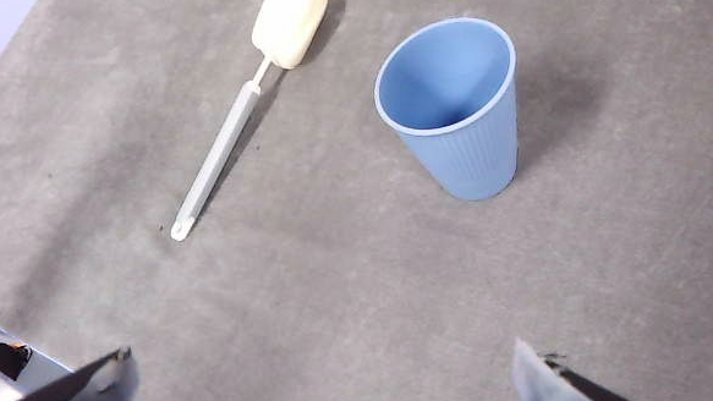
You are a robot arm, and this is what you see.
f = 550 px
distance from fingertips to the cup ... 11.6 inches
